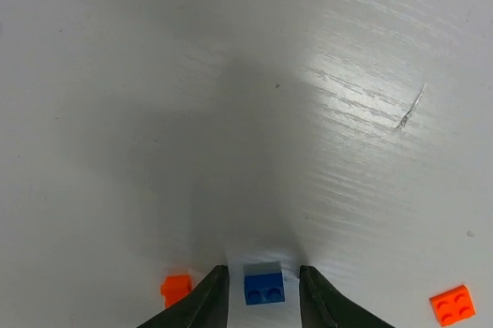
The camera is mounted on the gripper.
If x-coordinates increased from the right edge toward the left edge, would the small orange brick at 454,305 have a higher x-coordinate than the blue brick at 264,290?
no

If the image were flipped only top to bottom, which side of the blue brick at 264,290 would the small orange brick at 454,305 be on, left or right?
right

